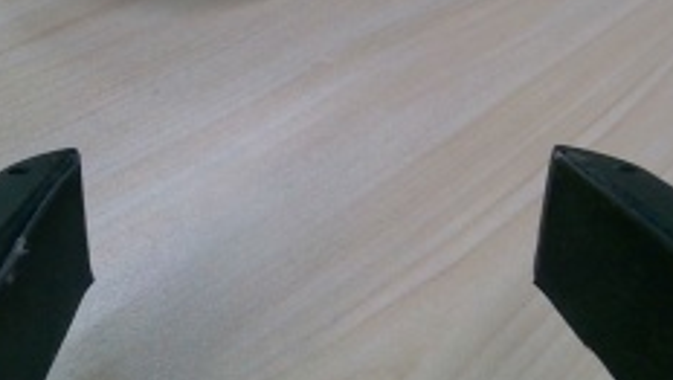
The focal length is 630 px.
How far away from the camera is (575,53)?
0.21m

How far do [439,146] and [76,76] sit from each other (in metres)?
0.10

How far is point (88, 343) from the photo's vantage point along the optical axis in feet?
0.43

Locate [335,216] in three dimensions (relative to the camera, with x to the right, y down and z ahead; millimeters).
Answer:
(-1, 6, 162)

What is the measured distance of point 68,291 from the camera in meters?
0.09

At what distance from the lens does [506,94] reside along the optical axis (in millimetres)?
198

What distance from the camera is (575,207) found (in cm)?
9.2

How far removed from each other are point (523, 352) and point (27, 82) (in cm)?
14.0

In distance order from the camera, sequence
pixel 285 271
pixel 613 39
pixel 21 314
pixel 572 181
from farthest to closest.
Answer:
pixel 613 39 > pixel 285 271 > pixel 572 181 > pixel 21 314

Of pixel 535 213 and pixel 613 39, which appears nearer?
pixel 535 213

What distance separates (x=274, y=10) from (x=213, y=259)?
80 mm

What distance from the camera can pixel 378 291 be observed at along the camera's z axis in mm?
157

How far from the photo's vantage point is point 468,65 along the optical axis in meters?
0.20

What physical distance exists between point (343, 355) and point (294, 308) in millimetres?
15

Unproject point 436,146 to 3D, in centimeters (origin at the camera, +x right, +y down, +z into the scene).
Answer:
(2.7, -1.2, 18.1)

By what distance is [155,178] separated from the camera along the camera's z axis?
5.95 inches

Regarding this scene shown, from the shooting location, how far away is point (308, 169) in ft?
0.54

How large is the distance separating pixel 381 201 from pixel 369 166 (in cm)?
1.0

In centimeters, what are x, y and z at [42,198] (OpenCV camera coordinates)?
(-3.8, 0.1, 7.8)

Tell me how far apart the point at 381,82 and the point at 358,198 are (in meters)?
0.04

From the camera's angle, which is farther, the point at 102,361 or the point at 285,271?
the point at 285,271

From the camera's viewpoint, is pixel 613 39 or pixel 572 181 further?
pixel 613 39

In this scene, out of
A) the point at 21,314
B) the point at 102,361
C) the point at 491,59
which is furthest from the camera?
the point at 491,59
